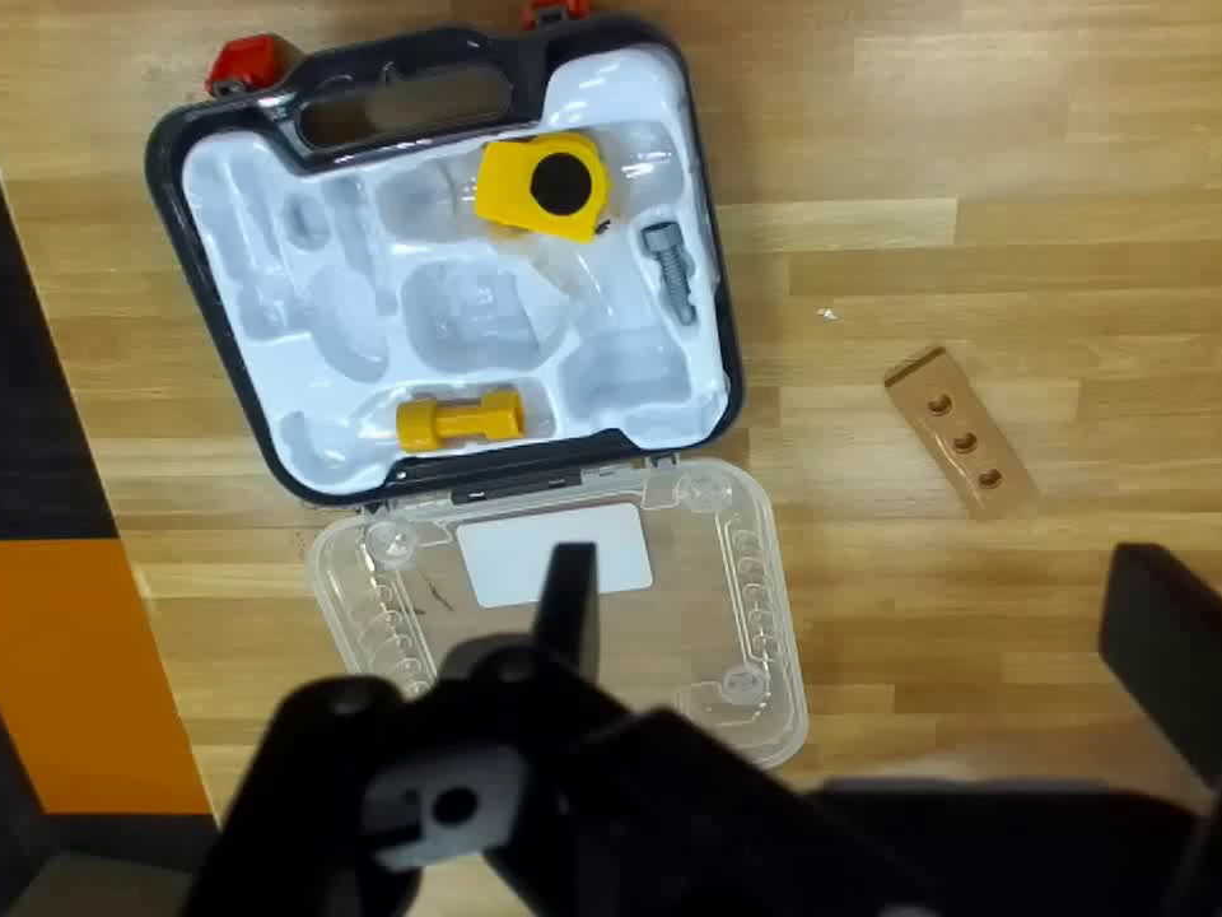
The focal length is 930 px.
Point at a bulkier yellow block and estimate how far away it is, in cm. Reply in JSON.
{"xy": [522, 185], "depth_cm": 46.3}
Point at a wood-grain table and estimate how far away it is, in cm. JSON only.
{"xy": [1139, 294], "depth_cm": 52.9}
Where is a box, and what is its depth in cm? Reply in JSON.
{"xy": [476, 313], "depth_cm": 51.5}
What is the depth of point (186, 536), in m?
0.601
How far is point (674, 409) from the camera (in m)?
0.502
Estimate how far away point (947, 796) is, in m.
0.095
